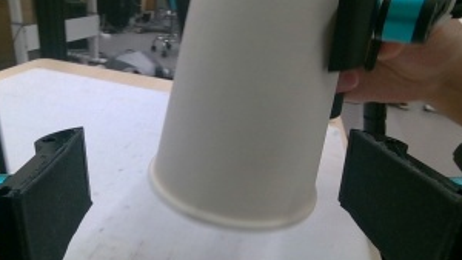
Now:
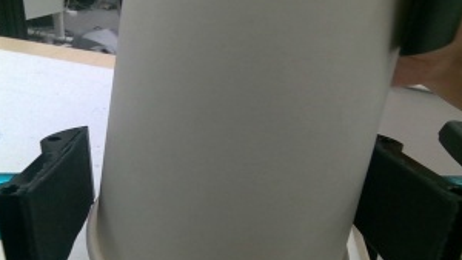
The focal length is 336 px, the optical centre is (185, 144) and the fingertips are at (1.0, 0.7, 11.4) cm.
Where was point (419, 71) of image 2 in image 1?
[413, 90]
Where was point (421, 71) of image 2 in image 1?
[414, 90]
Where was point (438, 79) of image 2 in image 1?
[432, 97]
